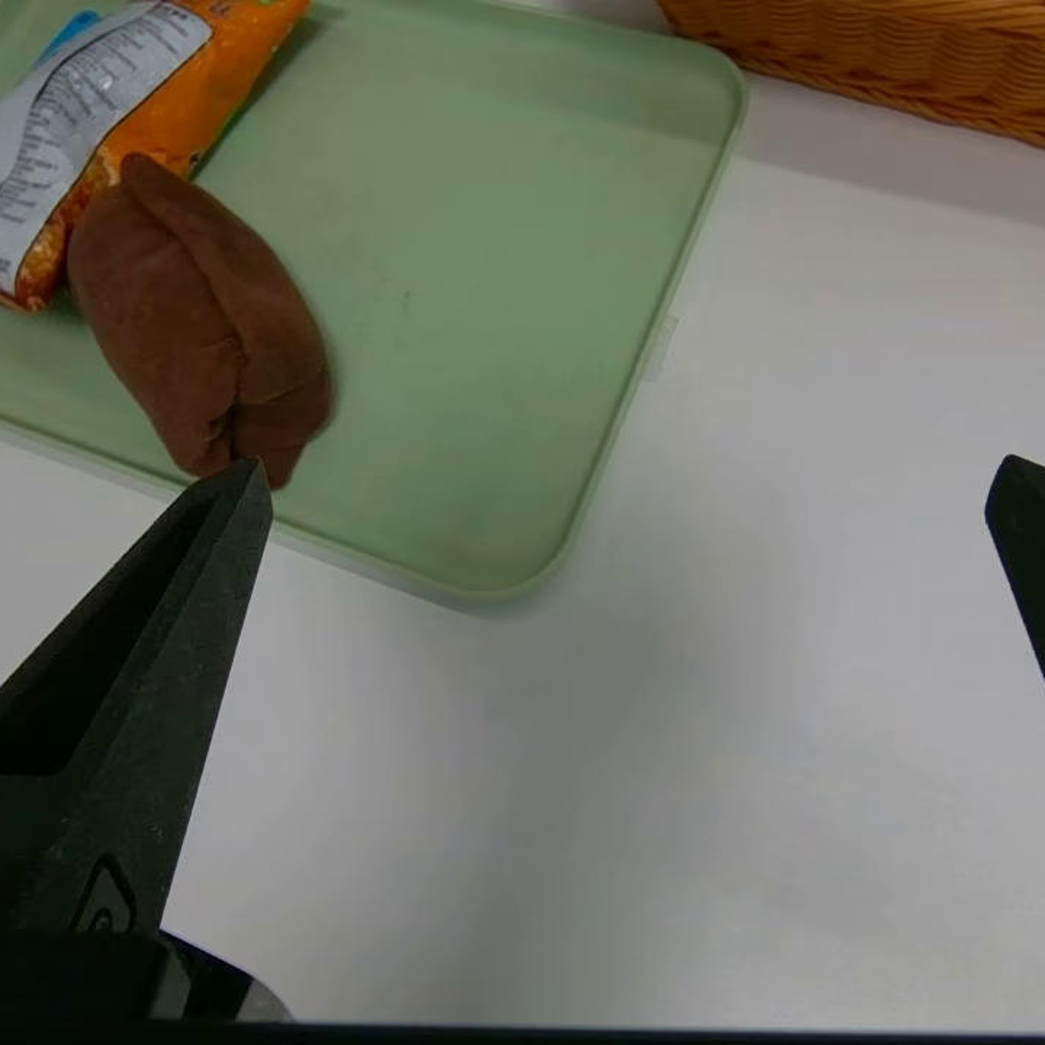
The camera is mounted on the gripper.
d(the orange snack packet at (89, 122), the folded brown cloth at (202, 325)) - 0.131 metres
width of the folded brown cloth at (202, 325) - 0.074 metres
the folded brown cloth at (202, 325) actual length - 0.126 metres
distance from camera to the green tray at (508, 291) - 0.389 metres
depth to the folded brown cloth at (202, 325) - 0.321 metres
